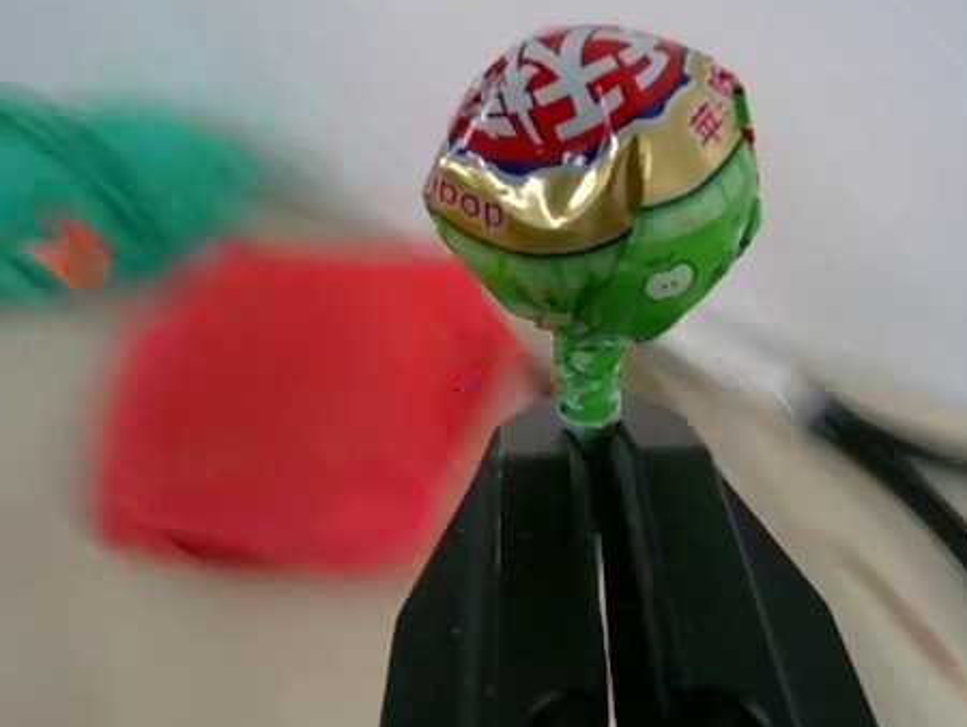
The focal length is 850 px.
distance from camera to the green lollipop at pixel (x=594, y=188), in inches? approximately 2.9 in
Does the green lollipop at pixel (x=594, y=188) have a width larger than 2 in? no
